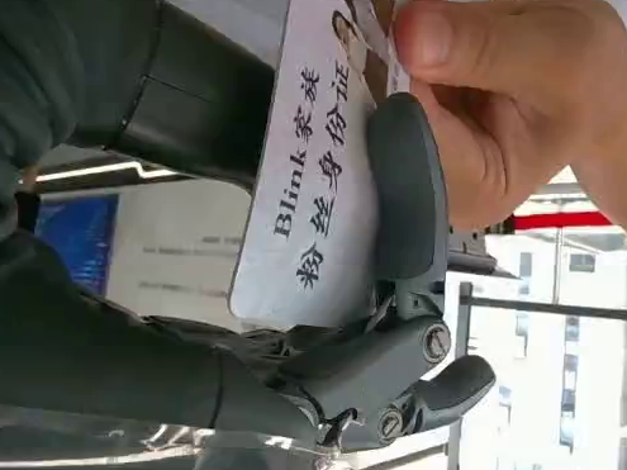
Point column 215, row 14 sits 95.0in from the camera.
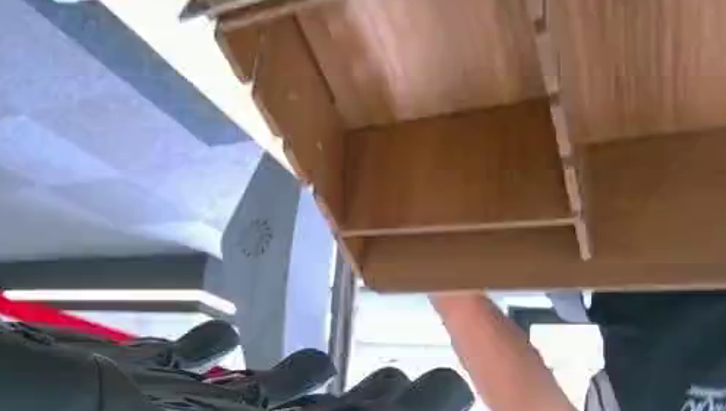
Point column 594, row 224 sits 10.0in from the camera.
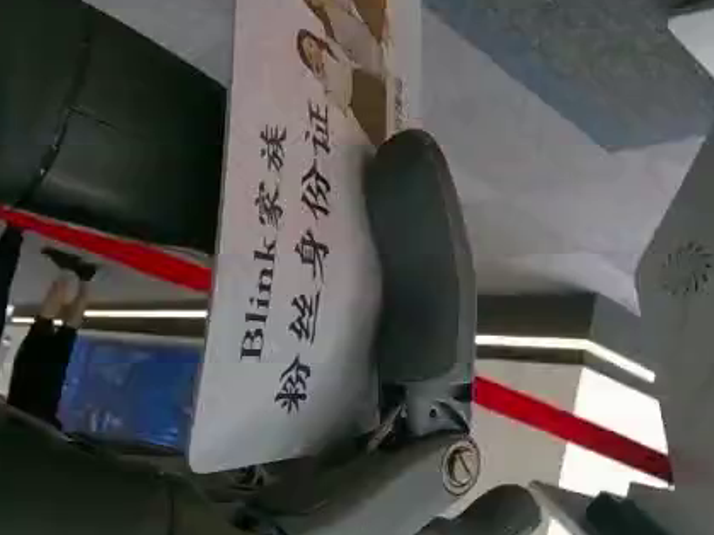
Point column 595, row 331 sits 129.1in from the camera.
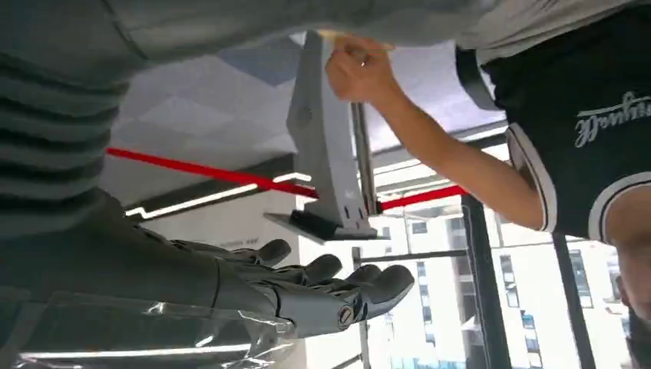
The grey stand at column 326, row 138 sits 52.5in from the camera.
